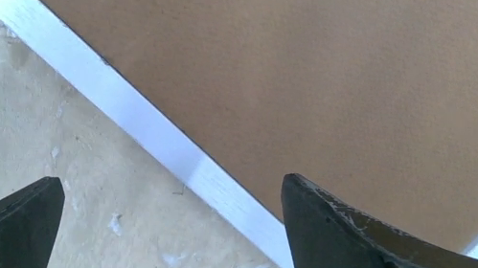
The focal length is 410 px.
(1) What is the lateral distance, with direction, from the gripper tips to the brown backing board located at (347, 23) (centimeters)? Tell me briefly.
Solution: About 8.6 cm to the right, I think.
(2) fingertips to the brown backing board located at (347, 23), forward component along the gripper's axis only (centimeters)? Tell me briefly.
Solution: About 9.4 cm, forward only.
